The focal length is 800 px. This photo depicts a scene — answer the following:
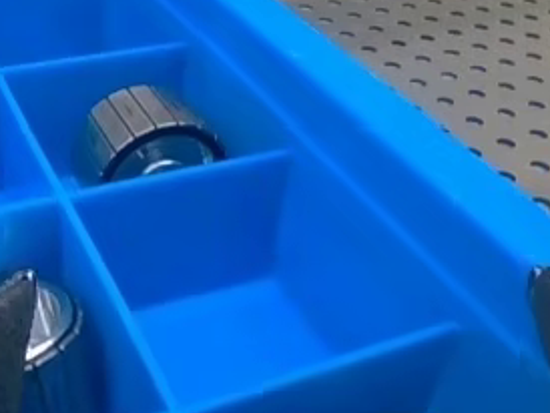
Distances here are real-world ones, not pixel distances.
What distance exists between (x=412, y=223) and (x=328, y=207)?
0.079ft

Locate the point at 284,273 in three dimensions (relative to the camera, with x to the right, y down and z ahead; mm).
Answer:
(2, 15, 180)

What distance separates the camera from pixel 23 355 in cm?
9.5

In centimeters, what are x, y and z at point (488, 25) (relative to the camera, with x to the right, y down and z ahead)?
(9.2, -7.8, 35.3)

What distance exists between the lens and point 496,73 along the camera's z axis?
0.315m

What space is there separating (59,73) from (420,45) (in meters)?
0.178

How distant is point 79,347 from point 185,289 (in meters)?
0.043

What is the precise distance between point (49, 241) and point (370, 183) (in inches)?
2.41

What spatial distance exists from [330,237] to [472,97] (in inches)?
6.22

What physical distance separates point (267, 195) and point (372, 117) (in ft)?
0.105

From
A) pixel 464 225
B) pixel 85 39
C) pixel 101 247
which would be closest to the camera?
pixel 464 225

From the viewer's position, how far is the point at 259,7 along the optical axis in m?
0.187

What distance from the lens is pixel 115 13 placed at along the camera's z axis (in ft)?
0.788

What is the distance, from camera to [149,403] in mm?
117

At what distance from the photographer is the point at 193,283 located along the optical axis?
174mm

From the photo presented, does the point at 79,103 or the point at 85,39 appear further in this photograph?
the point at 85,39

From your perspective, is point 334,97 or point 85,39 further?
point 85,39

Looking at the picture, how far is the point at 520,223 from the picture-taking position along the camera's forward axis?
12.7 centimetres

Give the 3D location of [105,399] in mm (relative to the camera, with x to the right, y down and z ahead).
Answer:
(-30, 34, 136)

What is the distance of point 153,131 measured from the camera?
0.585 ft

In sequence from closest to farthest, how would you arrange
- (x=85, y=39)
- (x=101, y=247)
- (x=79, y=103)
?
(x=101, y=247), (x=79, y=103), (x=85, y=39)

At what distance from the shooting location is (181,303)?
0.174 meters
